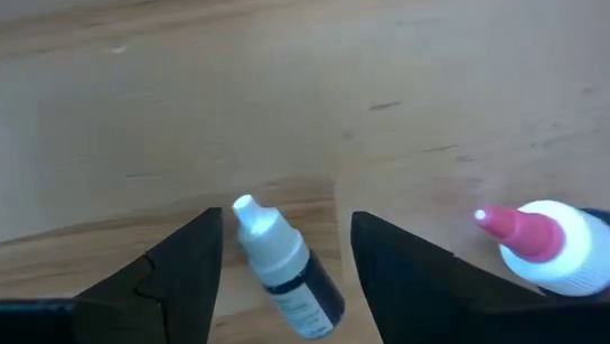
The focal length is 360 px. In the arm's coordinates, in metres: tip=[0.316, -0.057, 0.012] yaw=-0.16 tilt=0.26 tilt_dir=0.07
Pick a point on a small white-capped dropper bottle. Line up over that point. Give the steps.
Small white-capped dropper bottle: pixel (284, 273)
Spot straight below the gripper: (288, 224)
Error right in the picture ≈ -0.004 m
Error up in the picture ≈ -0.010 m
Picture right, in the arm's axes = (cos(yaw), sin(yaw)) = (cos(-0.16), sin(-0.16)) = (0.987, -0.159)
Picture up, in the arm's axes = (-sin(yaw), cos(yaw)) = (0.159, 0.987)
Move = error right · picture right + error up · picture up = -0.004 · (0.987, -0.159) + (-0.010) · (0.159, 0.987) = (-0.006, -0.009) m
New position = tip + move = (0.316, -0.057) + (-0.006, -0.009) = (0.310, -0.066) m
Length of the move = √((-0.006)² + (-0.009)²) = 0.011 m
Already lined up (within 0.02 m)? 0.011 < 0.02, so yes
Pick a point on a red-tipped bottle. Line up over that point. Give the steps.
Red-tipped bottle: pixel (542, 250)
Spot straight below the gripper: (288, 224)
Error right in the picture ≈ 0.072 m
Error up in the picture ≈ -0.008 m
Picture right, in the arm's axes = (cos(yaw), sin(yaw)) = (cos(-0.16), sin(-0.16)) = (0.987, -0.159)
Picture up, in the arm's axes = (-sin(yaw), cos(yaw)) = (0.159, 0.987)
Move = error right · picture right + error up · picture up = 0.072 · (0.987, -0.159) + (-0.008) · (0.159, 0.987) = (0.070, -0.019) m
New position = tip + move = (0.316, -0.057) + (0.070, -0.019) = (0.386, -0.076) m
Length of the move = √(0.070² + (-0.019)²) = 0.073 m
Already lined up (within 0.02 m)? 0.073 ≥ 0.02, so no
